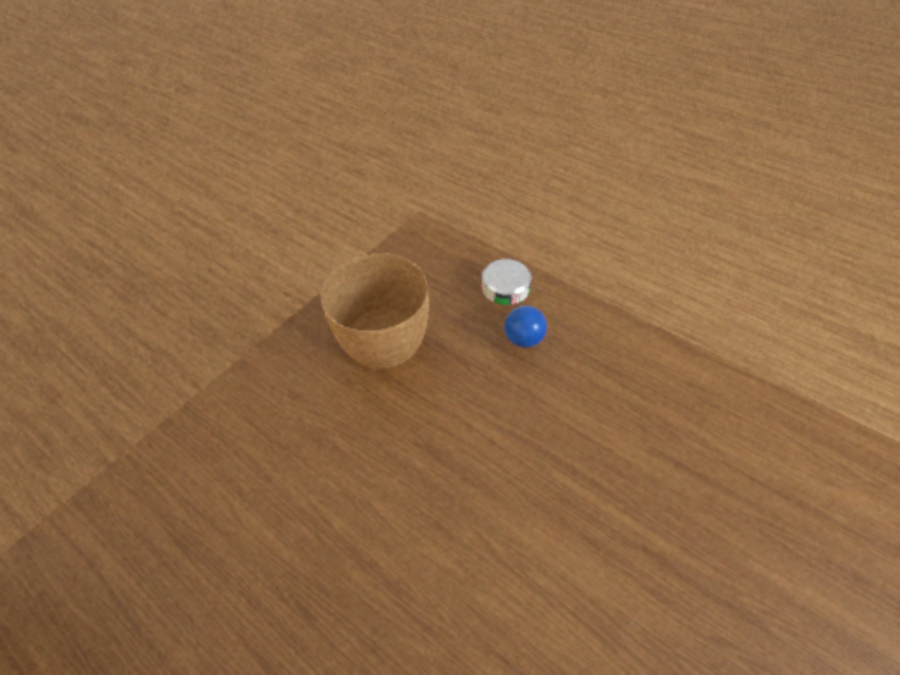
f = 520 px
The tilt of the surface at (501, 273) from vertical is 90°.
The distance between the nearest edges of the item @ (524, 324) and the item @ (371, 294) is 12.3 centimeters.
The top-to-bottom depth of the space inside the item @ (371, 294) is 11.1 centimeters.
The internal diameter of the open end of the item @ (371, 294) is 15.6 centimeters.
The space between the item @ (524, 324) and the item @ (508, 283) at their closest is 4.2 centimeters.
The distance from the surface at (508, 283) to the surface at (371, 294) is 23.3 centimeters.
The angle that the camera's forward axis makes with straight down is 38°.
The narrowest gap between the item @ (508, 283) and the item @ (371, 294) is 11.8 centimeters.
